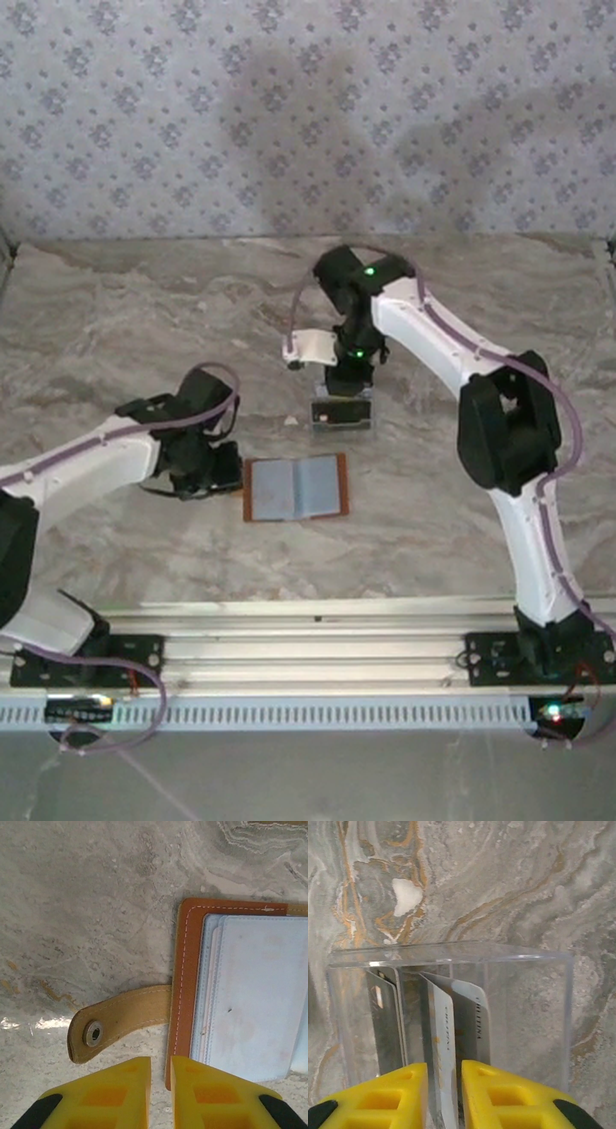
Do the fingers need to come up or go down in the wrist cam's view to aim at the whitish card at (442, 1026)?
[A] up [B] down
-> [A]
